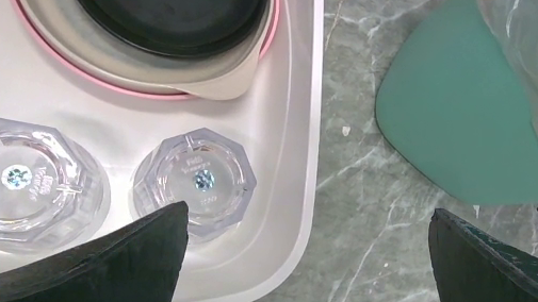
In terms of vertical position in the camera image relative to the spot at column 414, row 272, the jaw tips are further up.
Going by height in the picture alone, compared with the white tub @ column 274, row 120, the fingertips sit lower.
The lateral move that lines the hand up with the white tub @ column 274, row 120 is 1.5 inches left.
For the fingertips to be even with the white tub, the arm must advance 6.7 inches.
